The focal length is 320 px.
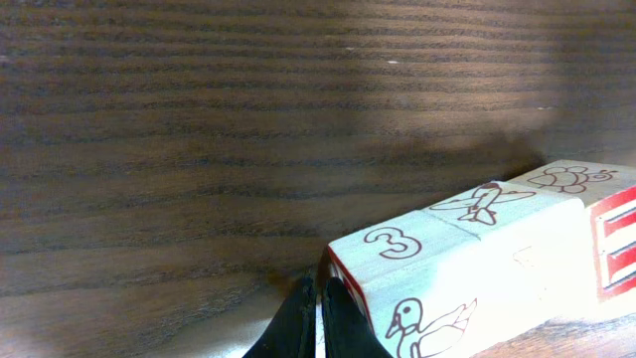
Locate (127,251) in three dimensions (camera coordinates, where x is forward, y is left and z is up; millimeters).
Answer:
(81, 49, -18)

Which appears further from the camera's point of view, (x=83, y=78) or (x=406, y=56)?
(x=406, y=56)

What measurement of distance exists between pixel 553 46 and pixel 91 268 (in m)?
0.155

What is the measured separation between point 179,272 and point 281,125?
4.8 centimetres

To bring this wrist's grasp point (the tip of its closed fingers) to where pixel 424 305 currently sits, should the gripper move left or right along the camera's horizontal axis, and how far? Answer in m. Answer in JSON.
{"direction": "right", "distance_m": 0.025}

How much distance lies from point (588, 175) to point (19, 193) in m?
0.156

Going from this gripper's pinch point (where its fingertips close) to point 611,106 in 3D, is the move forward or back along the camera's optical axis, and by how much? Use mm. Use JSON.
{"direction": "forward", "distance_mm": 27}

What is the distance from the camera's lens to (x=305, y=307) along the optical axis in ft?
0.241

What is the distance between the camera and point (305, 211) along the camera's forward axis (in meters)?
0.093

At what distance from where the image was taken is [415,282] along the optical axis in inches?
2.95

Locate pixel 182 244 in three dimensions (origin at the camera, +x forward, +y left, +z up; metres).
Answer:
(0.084, 0.036, -0.017)

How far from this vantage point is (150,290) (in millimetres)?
84

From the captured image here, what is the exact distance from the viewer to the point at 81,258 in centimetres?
7.8

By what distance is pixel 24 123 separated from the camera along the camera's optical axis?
0.230ft

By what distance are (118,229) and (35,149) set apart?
0.98 inches

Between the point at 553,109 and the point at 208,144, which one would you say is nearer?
the point at 208,144

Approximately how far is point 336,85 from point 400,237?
4.6cm

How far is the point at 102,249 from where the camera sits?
79 millimetres

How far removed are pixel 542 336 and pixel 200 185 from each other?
0.146 metres

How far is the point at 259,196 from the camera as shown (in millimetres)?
88

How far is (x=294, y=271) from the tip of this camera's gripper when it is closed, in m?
0.010

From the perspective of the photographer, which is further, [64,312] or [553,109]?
[553,109]

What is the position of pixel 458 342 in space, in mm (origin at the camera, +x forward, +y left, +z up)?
(80, -35, -41)

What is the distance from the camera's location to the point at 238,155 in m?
0.085

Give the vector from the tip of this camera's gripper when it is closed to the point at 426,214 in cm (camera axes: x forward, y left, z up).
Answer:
(0.4, -3.3, 2.3)
